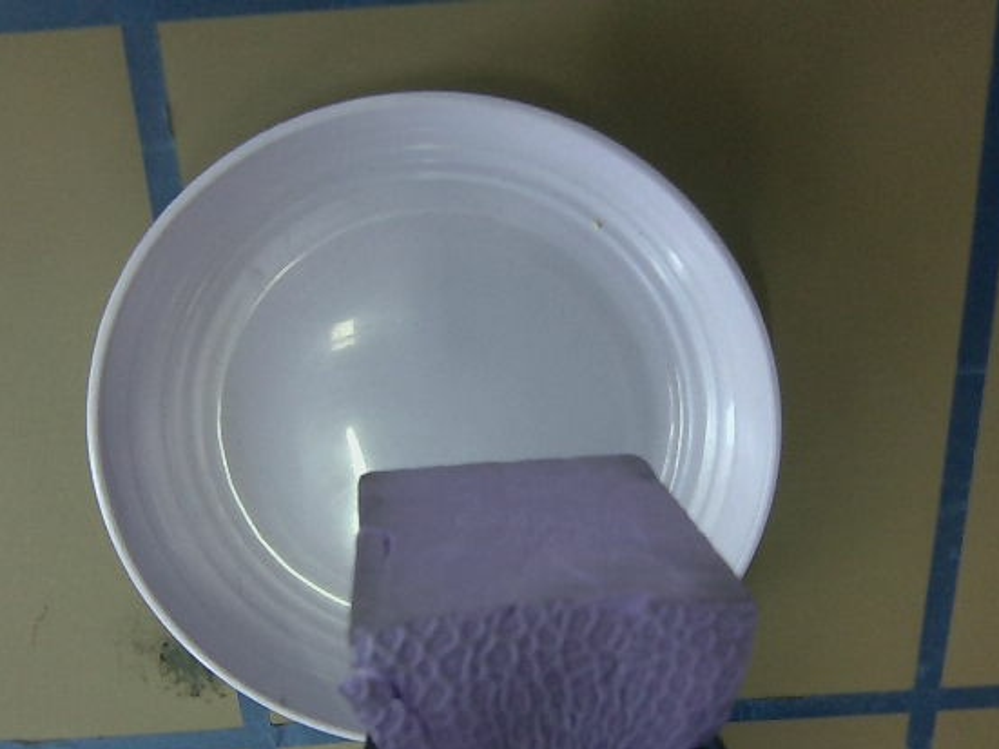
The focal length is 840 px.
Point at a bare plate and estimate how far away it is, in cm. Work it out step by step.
Location: (426, 325)
Endpoints: (106, 524), (728, 254)
Apparent size = √((728 - 106)² + (524 - 254)²) = 678 px
Actual size ≈ 19.3 cm
Distance = focal length × actual size / apparent size = 840 × 19.3 / 678 = 23.9 cm
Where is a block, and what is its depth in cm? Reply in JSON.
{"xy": [546, 690], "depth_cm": 12.2}
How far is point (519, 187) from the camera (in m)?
0.235
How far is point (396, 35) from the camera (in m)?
0.231
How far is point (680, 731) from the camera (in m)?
0.127
